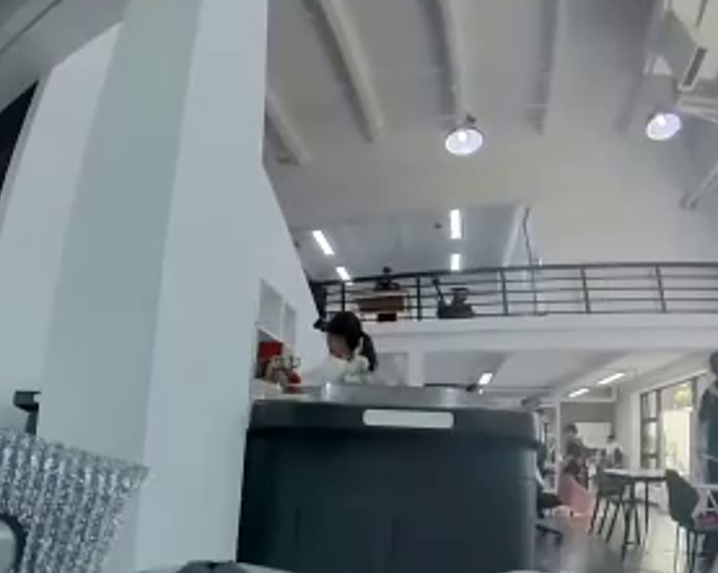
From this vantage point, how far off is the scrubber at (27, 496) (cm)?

about 9.1 centimetres

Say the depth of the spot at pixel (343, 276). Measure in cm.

about 743.6 centimetres

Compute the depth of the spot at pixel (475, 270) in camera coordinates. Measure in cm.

about 681.3 centimetres

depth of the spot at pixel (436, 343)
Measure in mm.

about 6147 millimetres

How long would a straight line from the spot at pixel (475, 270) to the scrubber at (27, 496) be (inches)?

about 276.9 inches

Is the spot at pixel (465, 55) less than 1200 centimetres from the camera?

yes

